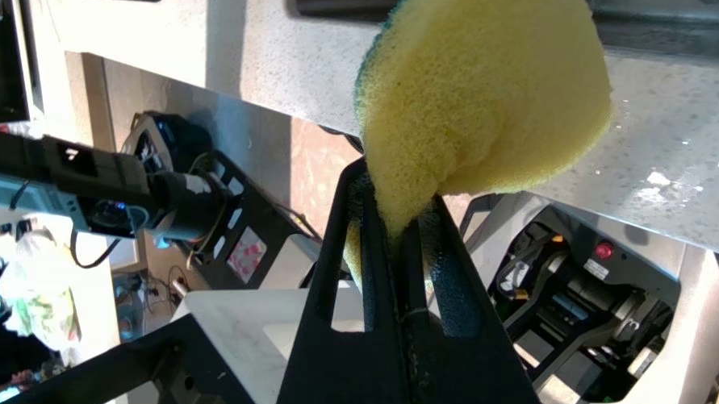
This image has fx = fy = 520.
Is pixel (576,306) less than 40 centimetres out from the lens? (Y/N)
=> N
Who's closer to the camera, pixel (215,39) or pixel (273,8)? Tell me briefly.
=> Closer: pixel (273,8)
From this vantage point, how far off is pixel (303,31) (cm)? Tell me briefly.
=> Somewhere near 50.7 centimetres.
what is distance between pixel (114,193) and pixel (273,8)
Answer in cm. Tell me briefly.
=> Somewhere around 26.1 centimetres.
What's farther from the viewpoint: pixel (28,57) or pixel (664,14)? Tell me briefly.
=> The more distant is pixel (28,57).
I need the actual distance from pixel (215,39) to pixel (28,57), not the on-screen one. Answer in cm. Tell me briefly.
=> Roughly 90.1 centimetres.
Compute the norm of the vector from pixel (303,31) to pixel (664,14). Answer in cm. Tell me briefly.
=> They're about 32.7 centimetres apart.
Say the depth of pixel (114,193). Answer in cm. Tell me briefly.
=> Approximately 55.1 centimetres.
